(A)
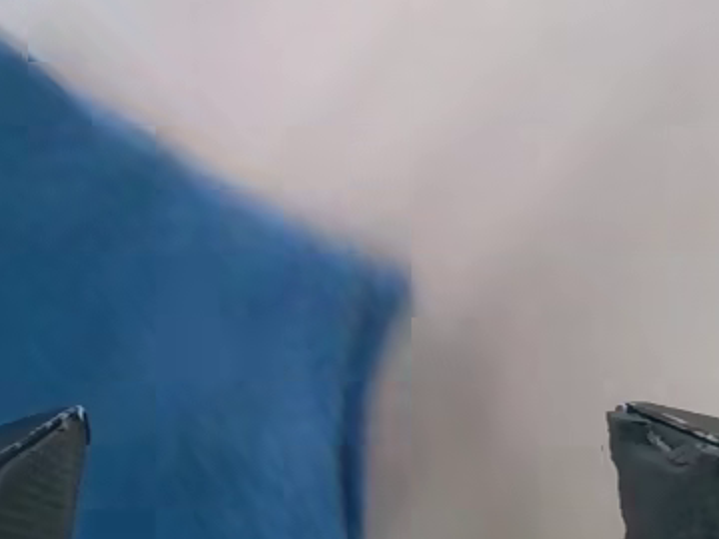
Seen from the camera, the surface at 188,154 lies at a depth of 19.9 cm.
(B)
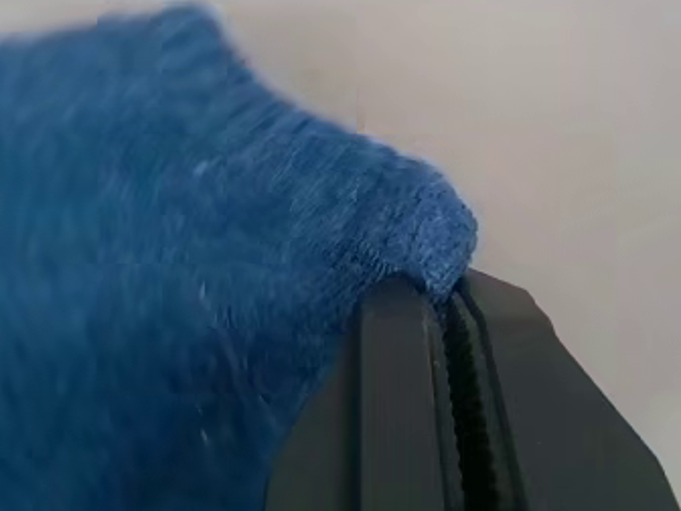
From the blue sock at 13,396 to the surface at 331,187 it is 4.8 cm.
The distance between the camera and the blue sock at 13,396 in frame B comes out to 9.8 cm.
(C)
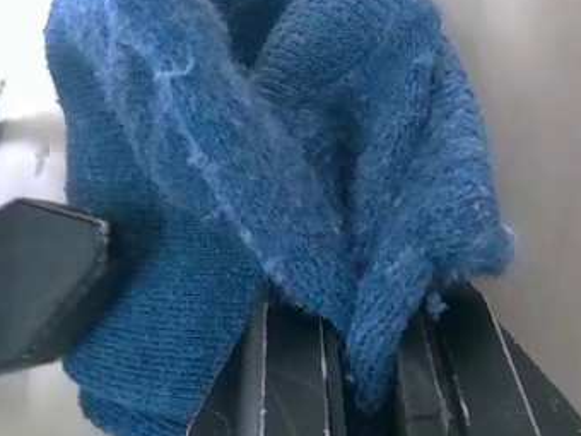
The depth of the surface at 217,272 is 10.0 cm.
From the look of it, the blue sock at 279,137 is 8.1 cm from the camera.
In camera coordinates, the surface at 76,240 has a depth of 11.9 cm.
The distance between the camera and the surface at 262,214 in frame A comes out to 18.5 cm.
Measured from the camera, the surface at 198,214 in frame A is 18.3 cm away.
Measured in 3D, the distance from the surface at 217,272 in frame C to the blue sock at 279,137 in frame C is 2.8 cm.
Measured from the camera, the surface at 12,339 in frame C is 13.1 cm away.
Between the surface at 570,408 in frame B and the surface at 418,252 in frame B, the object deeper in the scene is the surface at 418,252 in frame B.
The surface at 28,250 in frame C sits 13.0 cm from the camera.
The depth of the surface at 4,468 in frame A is 7.1 cm.
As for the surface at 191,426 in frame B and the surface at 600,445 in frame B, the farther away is the surface at 191,426 in frame B.
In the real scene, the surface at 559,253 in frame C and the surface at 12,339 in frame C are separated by 10.1 cm, point to point.
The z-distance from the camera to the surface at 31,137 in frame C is 20.5 cm.
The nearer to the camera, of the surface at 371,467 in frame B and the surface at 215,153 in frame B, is the surface at 371,467 in frame B.
